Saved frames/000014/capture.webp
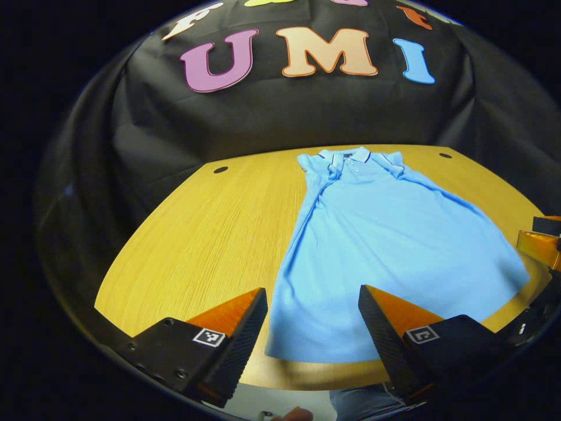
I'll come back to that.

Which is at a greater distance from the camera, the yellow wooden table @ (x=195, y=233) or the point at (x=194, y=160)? the point at (x=194, y=160)
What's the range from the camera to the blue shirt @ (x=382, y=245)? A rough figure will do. 22 centimeters
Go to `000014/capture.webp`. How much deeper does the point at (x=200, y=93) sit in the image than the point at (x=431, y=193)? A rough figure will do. 21 centimeters
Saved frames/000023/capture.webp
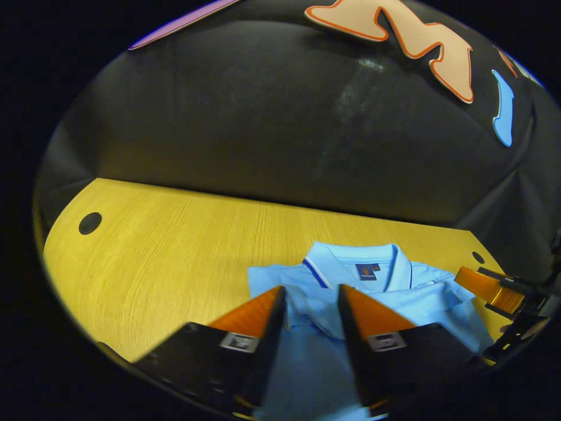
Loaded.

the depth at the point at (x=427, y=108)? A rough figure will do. 17 centimeters
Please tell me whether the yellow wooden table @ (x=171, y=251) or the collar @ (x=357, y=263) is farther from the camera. the collar
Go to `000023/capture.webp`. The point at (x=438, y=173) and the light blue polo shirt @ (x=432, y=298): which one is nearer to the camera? the light blue polo shirt @ (x=432, y=298)
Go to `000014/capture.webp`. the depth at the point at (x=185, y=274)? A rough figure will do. 24 centimeters
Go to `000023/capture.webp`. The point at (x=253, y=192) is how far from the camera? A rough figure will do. 28 centimeters
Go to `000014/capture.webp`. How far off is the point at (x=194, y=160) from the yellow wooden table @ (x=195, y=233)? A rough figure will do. 51 centimeters
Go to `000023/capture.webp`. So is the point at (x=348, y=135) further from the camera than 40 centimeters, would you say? no
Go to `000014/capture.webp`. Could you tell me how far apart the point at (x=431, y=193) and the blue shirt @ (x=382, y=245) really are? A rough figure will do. 21 centimeters
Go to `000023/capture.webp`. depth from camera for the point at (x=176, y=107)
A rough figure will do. 17 centimeters
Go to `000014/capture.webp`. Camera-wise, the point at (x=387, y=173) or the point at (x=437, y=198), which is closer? the point at (x=437, y=198)
